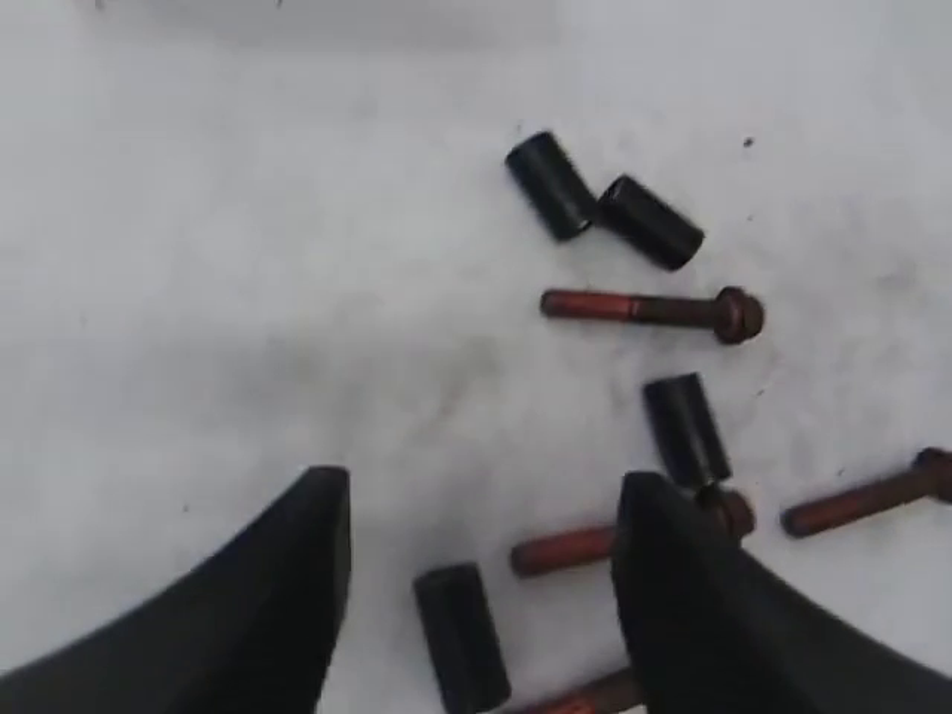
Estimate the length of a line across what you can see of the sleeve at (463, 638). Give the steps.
Actual size ~ 1.8 cm
Endpoints: (428, 648), (496, 630)
Apparent size = sqrt((496 - 428)**2 + (648 - 630)**2) = 70 px
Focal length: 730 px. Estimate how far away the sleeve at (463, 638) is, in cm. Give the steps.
Distance from the camera = focal length * actual size / apparent size = 730 * 1.8 / 70 = 18.8 cm
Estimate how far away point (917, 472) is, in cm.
25.5
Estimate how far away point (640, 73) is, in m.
0.274
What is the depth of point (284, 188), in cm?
21.7
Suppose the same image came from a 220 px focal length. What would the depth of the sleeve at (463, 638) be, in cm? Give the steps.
Distance from the camera = focal length * actual size / apparent size = 220 * 1.8 / 70 = 5.7 cm
